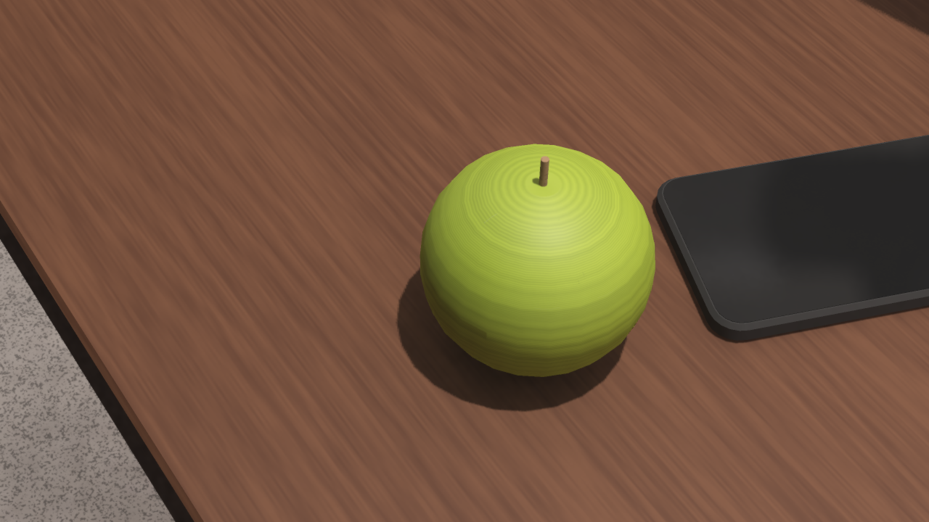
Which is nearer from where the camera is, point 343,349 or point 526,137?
point 343,349

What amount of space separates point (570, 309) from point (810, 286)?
10.3 centimetres

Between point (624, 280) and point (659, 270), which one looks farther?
point (659, 270)

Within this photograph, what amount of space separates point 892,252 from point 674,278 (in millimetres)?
73

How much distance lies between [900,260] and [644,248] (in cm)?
10.7

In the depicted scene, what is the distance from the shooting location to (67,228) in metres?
0.539

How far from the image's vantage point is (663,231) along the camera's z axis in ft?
1.781

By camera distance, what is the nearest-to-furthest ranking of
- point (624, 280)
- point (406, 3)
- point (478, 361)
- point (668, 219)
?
point (624, 280) → point (478, 361) → point (668, 219) → point (406, 3)

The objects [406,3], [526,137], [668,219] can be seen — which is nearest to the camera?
[668,219]

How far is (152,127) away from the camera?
1.880ft

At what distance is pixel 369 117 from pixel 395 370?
4.65 inches

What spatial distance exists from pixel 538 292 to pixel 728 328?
0.274 feet

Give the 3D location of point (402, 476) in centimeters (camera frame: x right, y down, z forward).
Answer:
(-1.9, 6.5, 47.4)

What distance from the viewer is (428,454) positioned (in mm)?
479

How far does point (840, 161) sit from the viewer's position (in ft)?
1.824

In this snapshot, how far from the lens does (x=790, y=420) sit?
0.490 meters

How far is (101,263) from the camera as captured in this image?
0.529 metres

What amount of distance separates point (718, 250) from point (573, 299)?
0.296 ft

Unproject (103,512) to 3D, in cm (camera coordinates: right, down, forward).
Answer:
(-26.9, 18.8, 117.3)

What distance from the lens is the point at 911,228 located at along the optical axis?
0.535 m

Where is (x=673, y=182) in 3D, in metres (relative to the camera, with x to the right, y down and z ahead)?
(0.073, -0.027, 0.547)

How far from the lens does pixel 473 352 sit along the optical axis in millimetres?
477

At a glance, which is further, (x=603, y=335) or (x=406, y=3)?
(x=406, y=3)
